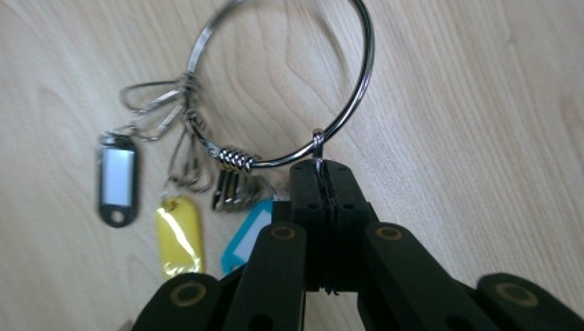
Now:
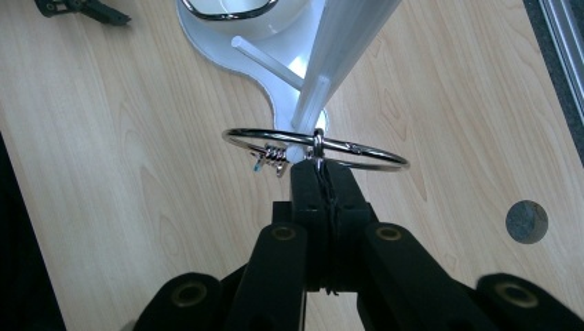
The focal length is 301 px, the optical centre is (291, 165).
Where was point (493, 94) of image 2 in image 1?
out of view
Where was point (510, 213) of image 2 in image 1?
out of view
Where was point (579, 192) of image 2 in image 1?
out of view
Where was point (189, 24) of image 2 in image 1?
out of view
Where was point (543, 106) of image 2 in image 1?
out of view
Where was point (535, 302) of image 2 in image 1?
on the gripper
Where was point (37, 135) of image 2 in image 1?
out of view
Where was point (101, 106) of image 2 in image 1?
out of view
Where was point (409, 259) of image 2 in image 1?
on the gripper
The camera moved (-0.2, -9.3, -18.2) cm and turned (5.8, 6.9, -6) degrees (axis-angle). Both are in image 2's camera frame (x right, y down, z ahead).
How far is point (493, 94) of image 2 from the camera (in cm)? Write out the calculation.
Same point in image 1: out of view, so can't triangulate
Estimated depth ~ 33.9 cm
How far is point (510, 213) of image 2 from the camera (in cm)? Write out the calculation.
Same point in image 1: out of view, so can't triangulate
Estimated depth ~ 33.8 cm
